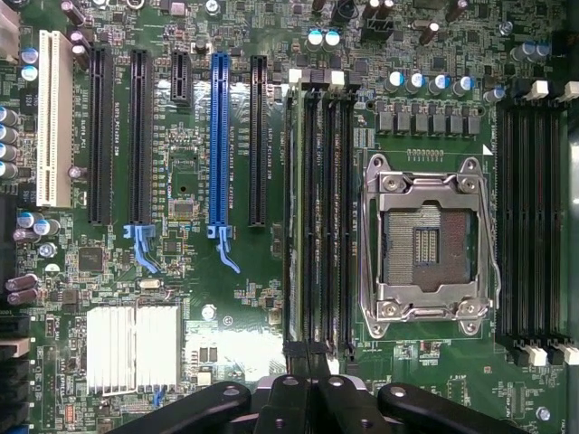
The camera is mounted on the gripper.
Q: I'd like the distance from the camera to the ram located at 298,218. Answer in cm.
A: approximately 19 centimetres
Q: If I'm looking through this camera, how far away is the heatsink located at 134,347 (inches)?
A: approximately 7 inches
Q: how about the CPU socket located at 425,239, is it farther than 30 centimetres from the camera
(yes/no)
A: no
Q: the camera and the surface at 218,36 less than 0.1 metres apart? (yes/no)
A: no
